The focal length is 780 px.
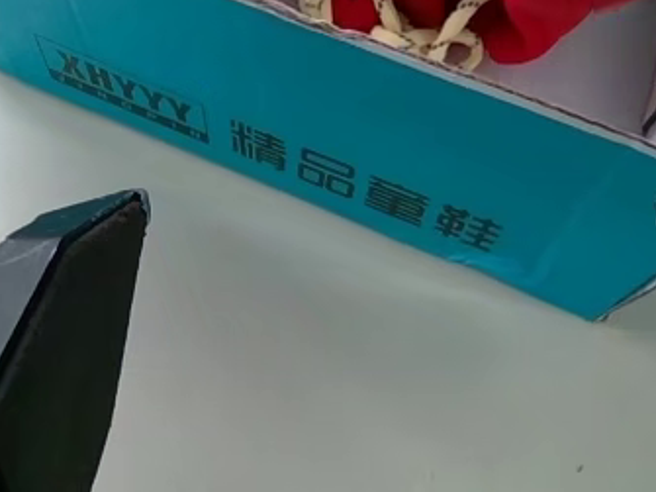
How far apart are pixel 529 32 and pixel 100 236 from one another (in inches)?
6.41

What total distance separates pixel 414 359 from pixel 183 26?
0.106m

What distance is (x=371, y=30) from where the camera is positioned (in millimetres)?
233

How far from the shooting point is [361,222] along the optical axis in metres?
0.226

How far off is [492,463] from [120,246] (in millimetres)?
140

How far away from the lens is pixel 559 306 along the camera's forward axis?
21.7cm

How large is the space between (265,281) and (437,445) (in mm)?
65

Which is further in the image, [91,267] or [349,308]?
[349,308]

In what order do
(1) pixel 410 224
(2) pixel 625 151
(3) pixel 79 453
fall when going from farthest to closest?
(1) pixel 410 224
(2) pixel 625 151
(3) pixel 79 453

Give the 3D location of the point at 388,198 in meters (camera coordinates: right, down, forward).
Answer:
(0.016, -0.013, 0.206)

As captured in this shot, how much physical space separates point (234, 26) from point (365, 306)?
0.292 feet

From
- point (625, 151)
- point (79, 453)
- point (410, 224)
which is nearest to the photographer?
point (79, 453)

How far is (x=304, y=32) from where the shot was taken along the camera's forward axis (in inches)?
6.20

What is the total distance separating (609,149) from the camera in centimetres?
14.8

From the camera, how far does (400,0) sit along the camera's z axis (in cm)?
22.8

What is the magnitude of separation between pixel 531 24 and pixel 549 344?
88 millimetres

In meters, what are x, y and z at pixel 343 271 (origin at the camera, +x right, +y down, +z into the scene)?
(0.004, 0.007, 0.223)

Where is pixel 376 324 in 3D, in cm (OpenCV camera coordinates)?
(1.4, 2.2, 21.7)

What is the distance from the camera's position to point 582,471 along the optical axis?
201mm

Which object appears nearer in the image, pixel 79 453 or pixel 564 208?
pixel 79 453

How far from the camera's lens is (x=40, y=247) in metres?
0.078

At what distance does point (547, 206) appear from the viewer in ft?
0.573

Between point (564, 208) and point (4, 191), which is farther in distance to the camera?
point (4, 191)
